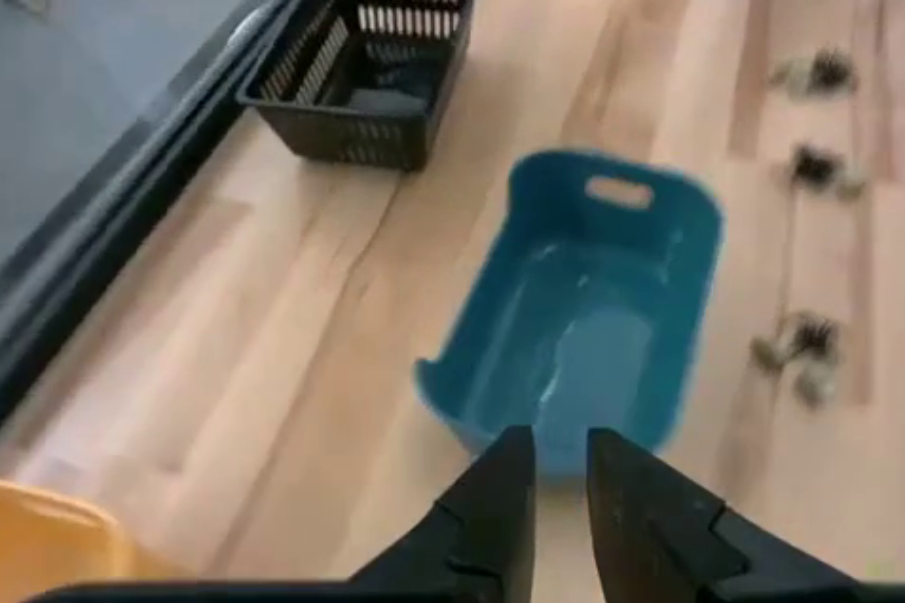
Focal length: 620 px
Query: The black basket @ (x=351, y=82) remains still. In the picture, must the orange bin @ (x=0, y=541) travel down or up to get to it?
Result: up
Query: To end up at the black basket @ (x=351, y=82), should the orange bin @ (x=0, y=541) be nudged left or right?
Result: right
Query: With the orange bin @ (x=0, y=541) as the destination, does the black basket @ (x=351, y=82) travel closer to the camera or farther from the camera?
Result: closer
